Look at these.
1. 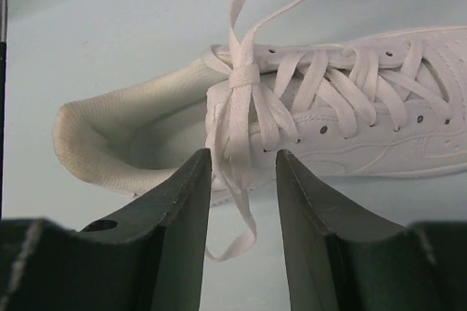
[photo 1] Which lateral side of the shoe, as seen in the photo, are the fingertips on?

Left.

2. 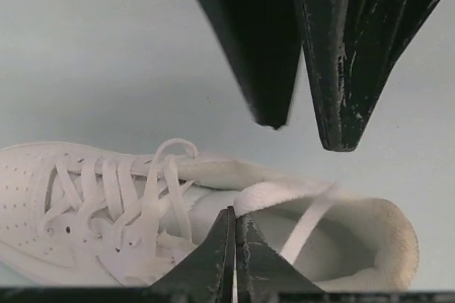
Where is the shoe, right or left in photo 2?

Left.

